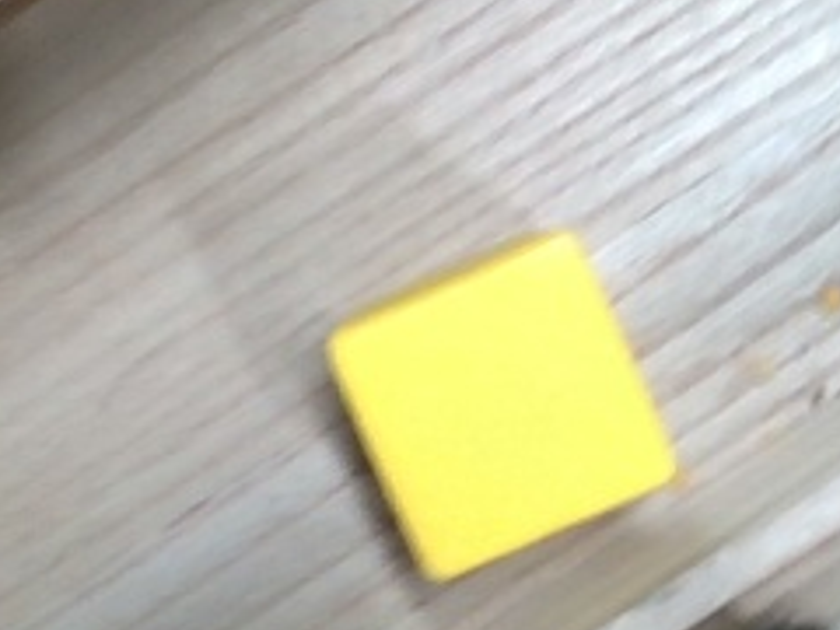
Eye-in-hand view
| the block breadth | 5.2 centimetres |
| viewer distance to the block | 24.3 centimetres |
